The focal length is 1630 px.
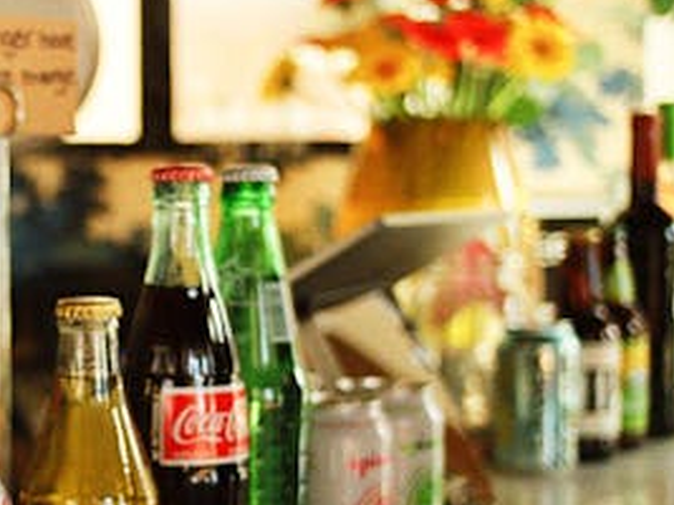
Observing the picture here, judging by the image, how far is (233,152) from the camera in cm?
276

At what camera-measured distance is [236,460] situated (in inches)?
32.4

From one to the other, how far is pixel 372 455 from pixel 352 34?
39.1 inches

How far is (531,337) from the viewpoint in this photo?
1582mm

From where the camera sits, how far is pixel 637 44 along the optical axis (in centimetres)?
295

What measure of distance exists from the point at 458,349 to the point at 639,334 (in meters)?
0.18

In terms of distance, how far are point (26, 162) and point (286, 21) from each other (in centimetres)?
51

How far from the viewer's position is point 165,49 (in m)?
2.72

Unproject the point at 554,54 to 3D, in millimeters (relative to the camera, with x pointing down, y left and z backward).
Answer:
(-217, -234, -1847)

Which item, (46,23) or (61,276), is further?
(61,276)

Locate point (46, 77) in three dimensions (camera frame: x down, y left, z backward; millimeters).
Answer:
(-100, 164, -913)

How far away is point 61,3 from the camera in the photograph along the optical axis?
1.41 metres

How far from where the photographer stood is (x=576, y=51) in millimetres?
2168

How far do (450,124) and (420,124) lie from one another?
3cm

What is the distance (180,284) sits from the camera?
0.83m

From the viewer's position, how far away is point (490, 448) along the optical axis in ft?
5.29

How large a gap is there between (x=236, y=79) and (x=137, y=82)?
172mm

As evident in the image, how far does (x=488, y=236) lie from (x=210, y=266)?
3.00 feet

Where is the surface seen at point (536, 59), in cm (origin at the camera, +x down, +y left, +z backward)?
(-21, -21, -183)
